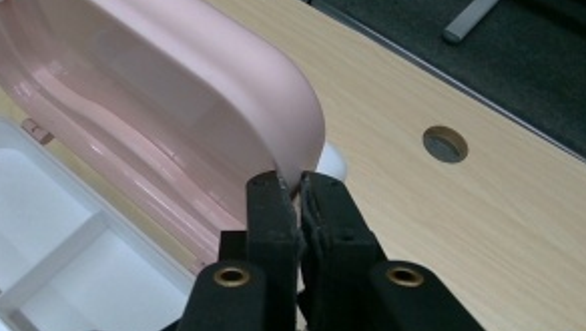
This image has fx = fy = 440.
Question: How far would I have to move to get from the point at 89,299 to the point at 51,261 in a straight line (mm)? Leave out the unit.
Answer: 30

Question: Find the depth of the point at 51,261. I need it in mm. Leave out the unit.
Answer: 230

Question: What depth does the camera see the point at 370,99 at (mm)? Leave out the unit.
Answer: 500

Question: How far into the scene is the point at 570,207, counting from the camera (mm)? Leave out the unit.
Answer: 461

Question: Is it the case that the point at 404,97 lies farther from the camera than the point at 554,291?
Answer: Yes.

